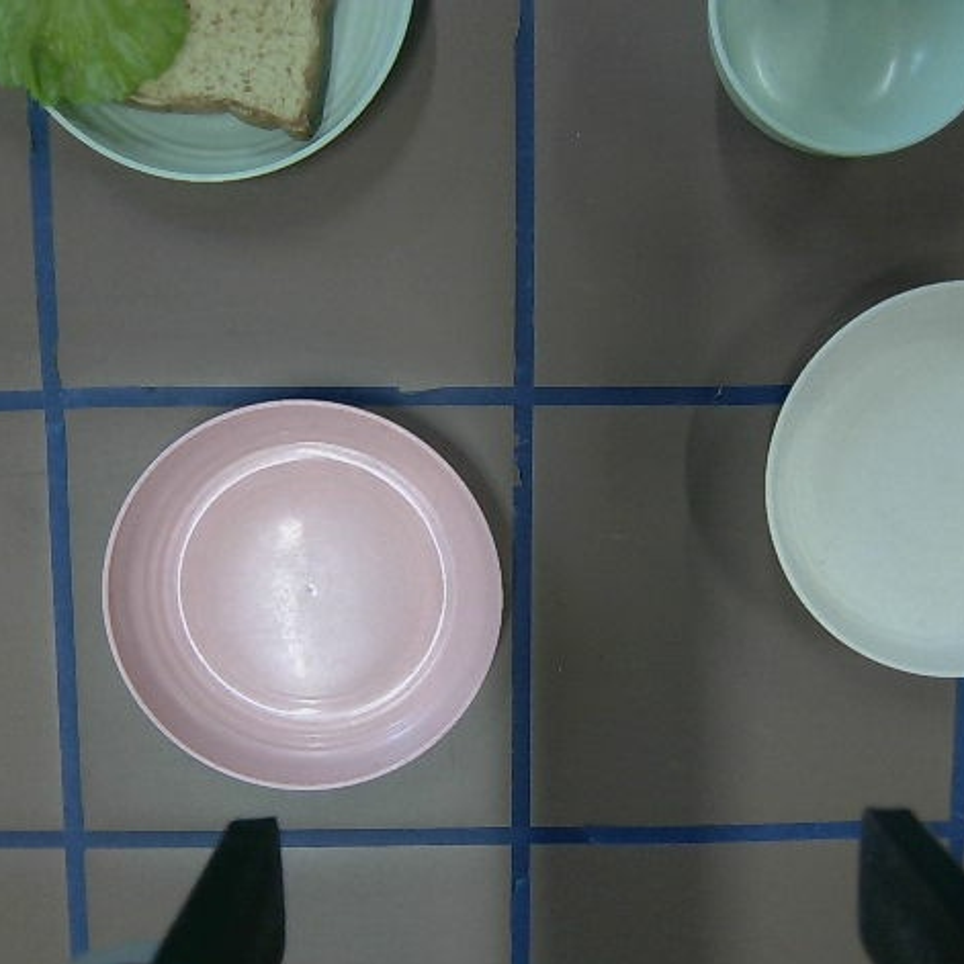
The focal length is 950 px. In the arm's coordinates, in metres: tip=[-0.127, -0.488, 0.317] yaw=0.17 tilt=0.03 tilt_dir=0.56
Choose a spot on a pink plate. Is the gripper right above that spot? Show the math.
Pink plate: at (305, 592)
Where the gripper would land: (500, 538)
Error right in the image ≈ -0.103 m
Error up in the image ≈ -0.026 m
Image right, in the arm's axes = (cos(yaw), sin(yaw)) = (cos(0.17), sin(0.17)) = (0.986, 0.169)
Image up, in the arm's axes = (-sin(yaw), cos(yaw)) = (-0.169, 0.986)
Move = error right * image right + error up * image up = -0.103 * (0.986, 0.169) + (-0.026) * (-0.169, 0.986) = (-0.097, -0.043) m
New position = tip + move = (-0.127, -0.488) + (-0.097, -0.043) = (-0.224, -0.531) m
Distance to move = sqrt((-0.097)^2 + (-0.043)^2) = 0.106 m
Lined up (within 0.02 m)? 0.106 >= 0.02, so no
